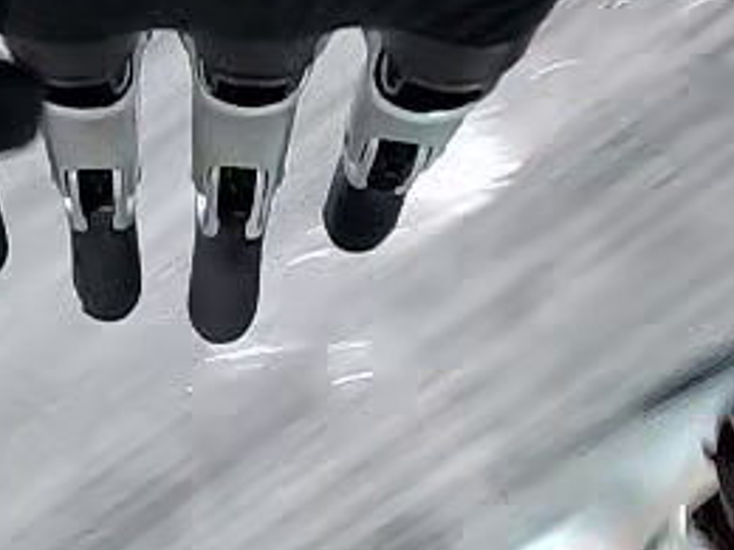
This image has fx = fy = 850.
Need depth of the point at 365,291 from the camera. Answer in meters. Its depth is about 0.555 meters.
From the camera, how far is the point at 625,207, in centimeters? It's 55.3 centimeters away.
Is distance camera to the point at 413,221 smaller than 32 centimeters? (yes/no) no
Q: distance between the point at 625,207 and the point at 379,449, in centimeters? About 20.2 centimeters.
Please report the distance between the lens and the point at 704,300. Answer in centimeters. Close to 53.8 centimeters.
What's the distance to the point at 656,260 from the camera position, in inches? It's about 21.4 inches away.
